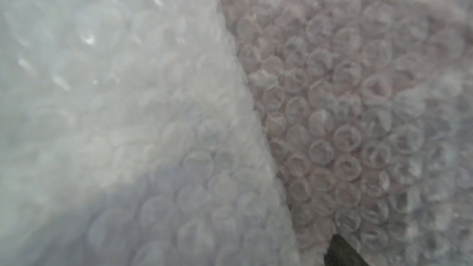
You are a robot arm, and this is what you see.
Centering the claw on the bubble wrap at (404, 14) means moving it 53 millimetres to the right and 80 millimetres up.
